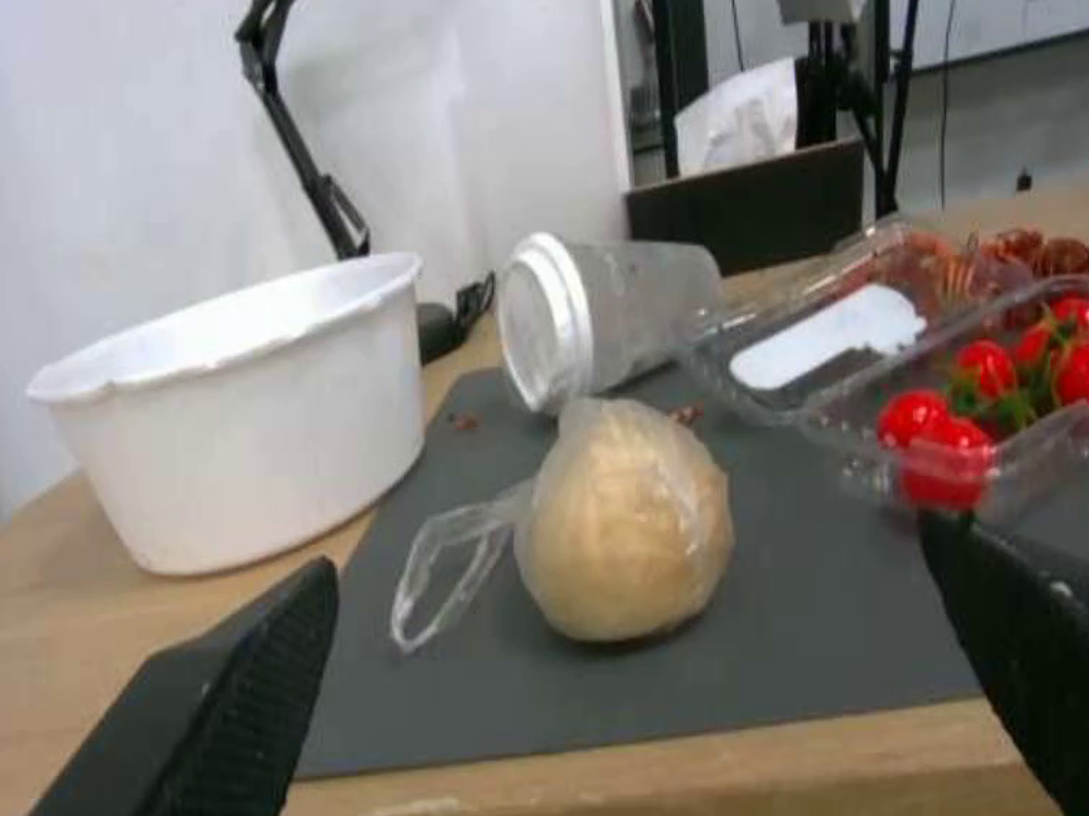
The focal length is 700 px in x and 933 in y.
The breadth of the bagged bun is about seven centimetres.
